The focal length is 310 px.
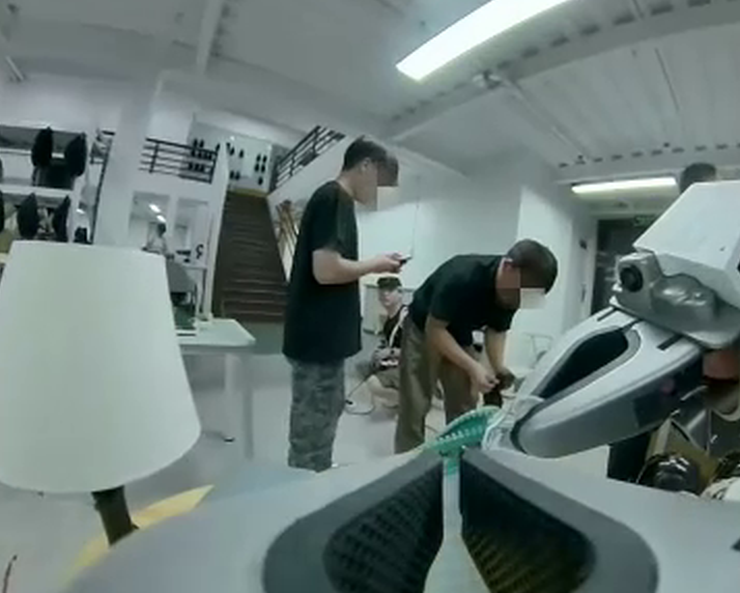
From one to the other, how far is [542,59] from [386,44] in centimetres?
119.0

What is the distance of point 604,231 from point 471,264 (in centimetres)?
401.5

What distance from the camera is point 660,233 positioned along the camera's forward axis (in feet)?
0.46

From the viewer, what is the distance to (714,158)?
1842mm

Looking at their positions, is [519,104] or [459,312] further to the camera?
[519,104]

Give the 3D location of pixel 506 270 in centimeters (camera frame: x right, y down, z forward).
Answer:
(56.4, -11.0, 120.9)

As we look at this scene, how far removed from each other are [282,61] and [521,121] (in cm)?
234.1

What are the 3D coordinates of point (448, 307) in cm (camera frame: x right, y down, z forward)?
(35.7, 5.3, 139.7)

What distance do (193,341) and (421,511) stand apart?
147.2cm

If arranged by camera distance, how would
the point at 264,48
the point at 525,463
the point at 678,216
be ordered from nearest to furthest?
the point at 525,463 → the point at 678,216 → the point at 264,48

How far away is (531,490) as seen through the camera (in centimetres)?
6.5

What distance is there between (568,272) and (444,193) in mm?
2068

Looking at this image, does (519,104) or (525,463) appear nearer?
(525,463)

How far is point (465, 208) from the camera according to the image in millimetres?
3793

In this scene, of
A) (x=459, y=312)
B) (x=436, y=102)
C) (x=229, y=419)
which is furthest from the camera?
(x=436, y=102)

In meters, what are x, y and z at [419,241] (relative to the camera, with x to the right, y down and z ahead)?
(0.690, -0.786, 4.367)

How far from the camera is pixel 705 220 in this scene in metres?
0.11

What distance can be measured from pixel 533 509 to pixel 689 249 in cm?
16.2

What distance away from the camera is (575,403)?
126 millimetres

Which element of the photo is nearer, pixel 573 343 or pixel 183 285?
pixel 573 343

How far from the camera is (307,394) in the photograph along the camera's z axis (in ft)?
3.97

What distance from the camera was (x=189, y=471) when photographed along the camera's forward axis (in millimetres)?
1556

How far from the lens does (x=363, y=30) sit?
194.9 cm
